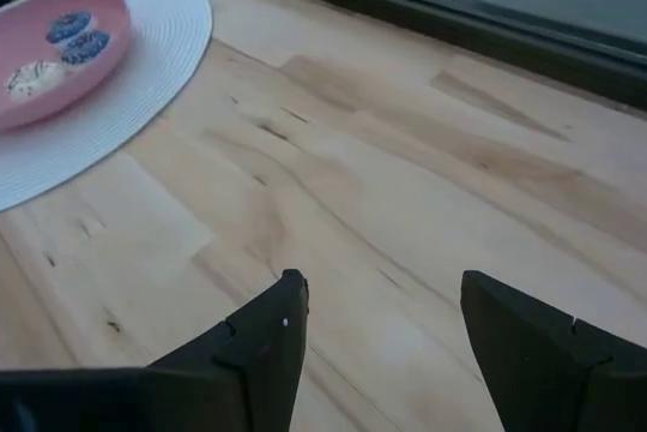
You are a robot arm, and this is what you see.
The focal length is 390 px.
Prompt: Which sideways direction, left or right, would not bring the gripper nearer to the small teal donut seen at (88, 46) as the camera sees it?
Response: Right.

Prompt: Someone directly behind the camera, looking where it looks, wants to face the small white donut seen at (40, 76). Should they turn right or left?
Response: Left.

